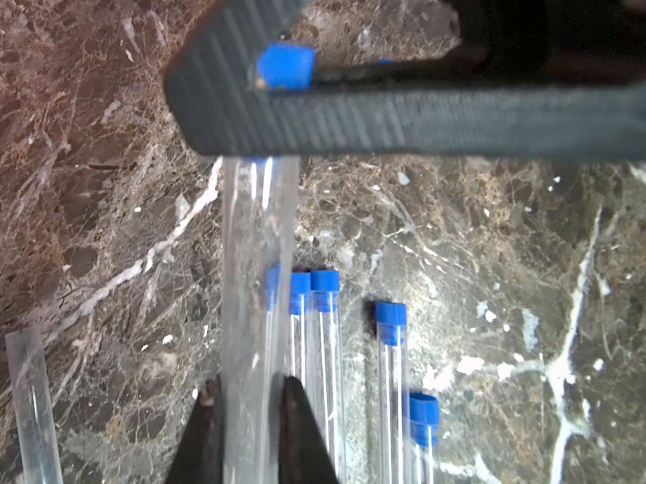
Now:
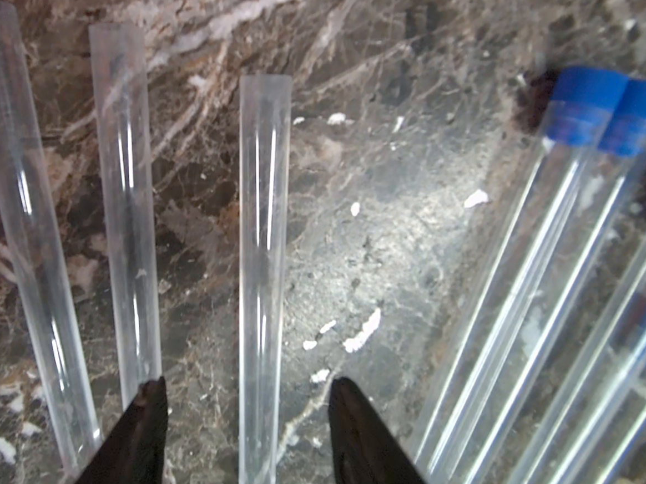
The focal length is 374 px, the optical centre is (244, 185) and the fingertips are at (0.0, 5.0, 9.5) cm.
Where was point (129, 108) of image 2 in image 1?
[35, 373]
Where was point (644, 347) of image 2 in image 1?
[410, 431]
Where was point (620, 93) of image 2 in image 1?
[309, 281]
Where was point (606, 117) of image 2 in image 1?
[310, 295]
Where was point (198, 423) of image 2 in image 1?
out of view
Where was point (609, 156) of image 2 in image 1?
[322, 314]
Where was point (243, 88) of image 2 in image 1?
[106, 339]
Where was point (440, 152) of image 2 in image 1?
[234, 338]
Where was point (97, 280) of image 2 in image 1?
out of view
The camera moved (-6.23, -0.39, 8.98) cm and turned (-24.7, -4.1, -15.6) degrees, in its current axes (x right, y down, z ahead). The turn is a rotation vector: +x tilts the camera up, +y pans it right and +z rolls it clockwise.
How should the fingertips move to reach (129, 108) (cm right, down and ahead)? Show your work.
Match in image 1: (35, 373)
Lens distortion: small
Without the rotation = (35, 373) rotated by (24.7, 4.1, 15.6) degrees = (66, 146)
Parallax in x = 66 - 129 = -63 px
Pixels from centre = 66 - 244 = -178 px
Depth = (focal length * move right - pixels from centre * move ahead) / parallax = (374 * (-6.23) - (-178) * 8.98) / (-63) = (-2330.02 - (-1598.44)) / (-63) = -731.58 / (-63) = 11.6 cm
Right of the camera: about -3.5 cm
Down from the camera: about -2.2 cm
Offset = (right, down, depth) - fingertips = (-3.5, -2.2, 11.6) - (0.0, 5.0, 9.5) = (-3.5, -7.2, 2.1) cm
If I closed now, would that point be between the fingertips? no
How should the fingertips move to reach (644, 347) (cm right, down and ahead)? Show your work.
Match in image 1: (410, 431)
Lens distortion: small
Without the rotation = (410, 431) rotated by (24.7, 4.1, 15.6) degrees = (368, 278)
Parallax in x = 368 - 644 = -276 px
Pixels from centre = 368 - 244 = 124 px
Depth = (focal length * move right - pixels from centre * move ahead) / parallax = (374 * (-6.23) - 124 * 8.98) / (-276) = (-2330.02 - 1113.52) / (-276) = -3443.54 / (-276) = 12.5 cm
Right of the camera: about 13.5 cm
Down from the camera: about 5.1 cm
Offset = (right, down, depth) - fingertips = (13.5, 5.1, 12.5) - (0.0, 5.0, 9.5) = (13.5, 0.1, 3.0) cm
If I closed now, would that point be between the fingertips? no
